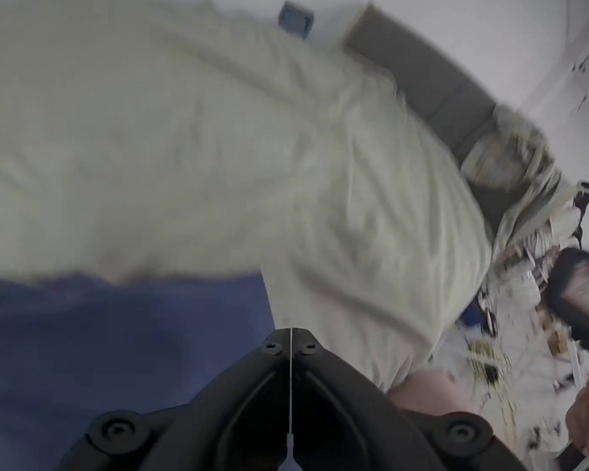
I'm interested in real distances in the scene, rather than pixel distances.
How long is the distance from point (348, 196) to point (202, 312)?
0.24m

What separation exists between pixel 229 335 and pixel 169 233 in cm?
9.3

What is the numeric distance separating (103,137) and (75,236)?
0.11 metres

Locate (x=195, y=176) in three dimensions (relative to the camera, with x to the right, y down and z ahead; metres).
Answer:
(-0.095, -0.057, 0.220)

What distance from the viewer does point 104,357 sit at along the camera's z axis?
0.12m

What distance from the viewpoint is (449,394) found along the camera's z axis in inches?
9.41

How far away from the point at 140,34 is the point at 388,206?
0.53 meters

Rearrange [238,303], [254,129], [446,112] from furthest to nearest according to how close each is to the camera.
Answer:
1. [446,112]
2. [254,129]
3. [238,303]

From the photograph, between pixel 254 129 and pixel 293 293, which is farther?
pixel 254 129

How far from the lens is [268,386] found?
7.3 centimetres

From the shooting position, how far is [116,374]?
0.376 feet

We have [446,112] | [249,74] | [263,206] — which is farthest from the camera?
[446,112]

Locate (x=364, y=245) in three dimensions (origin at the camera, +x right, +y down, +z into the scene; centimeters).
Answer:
(8.6, 1.2, 29.8)

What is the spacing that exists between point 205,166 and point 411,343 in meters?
0.31

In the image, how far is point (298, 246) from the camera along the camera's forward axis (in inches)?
9.75

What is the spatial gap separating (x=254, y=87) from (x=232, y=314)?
1.130ft

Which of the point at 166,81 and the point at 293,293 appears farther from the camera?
the point at 166,81

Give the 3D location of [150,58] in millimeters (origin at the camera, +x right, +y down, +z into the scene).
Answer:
(-212, -259, 260)

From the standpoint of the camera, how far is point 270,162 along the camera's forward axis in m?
0.28

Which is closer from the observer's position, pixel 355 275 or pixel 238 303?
pixel 238 303

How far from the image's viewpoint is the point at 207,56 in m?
0.33

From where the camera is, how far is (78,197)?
0.481ft
